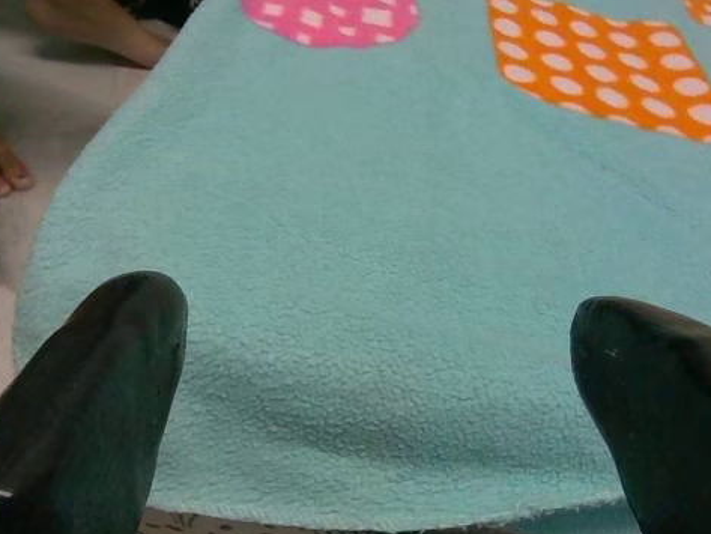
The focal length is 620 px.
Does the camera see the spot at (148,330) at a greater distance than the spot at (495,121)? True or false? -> false
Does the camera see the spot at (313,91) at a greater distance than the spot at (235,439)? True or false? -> true
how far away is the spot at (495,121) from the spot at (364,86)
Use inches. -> 2.7
